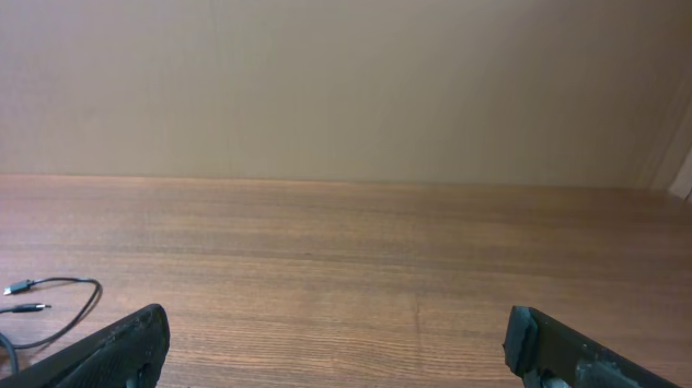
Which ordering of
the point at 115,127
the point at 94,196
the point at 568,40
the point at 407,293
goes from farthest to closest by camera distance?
the point at 115,127
the point at 94,196
the point at 568,40
the point at 407,293

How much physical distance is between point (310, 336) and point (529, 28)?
0.519 m

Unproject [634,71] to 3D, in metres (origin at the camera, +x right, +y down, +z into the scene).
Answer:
(0.441, -0.187, 0.539)

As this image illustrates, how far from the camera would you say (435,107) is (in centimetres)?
57.6

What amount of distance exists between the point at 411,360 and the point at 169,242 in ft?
1.090

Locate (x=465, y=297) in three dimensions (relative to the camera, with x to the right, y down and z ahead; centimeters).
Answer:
(12.5, 10.8, 36.9)

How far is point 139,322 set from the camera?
81 mm

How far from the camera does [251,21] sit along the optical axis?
529 mm

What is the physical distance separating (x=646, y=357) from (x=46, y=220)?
2.379 feet

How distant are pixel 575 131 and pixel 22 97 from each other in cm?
93.1

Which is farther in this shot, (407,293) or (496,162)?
(496,162)

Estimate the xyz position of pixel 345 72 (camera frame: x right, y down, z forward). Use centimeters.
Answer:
(-0.1, -19.1, 55.7)

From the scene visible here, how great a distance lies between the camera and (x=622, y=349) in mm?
313

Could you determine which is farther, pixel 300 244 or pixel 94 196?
pixel 94 196

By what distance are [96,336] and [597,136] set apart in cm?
70.5

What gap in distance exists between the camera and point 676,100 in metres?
0.554

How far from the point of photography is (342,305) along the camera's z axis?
0.359 meters

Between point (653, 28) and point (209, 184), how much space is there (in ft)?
2.383

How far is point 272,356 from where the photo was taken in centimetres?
30.2

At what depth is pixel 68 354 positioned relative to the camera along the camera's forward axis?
0.064 metres

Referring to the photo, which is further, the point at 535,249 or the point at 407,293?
the point at 535,249

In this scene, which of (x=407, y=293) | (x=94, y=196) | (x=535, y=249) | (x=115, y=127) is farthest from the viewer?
(x=115, y=127)

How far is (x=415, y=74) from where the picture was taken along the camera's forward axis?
0.555 m
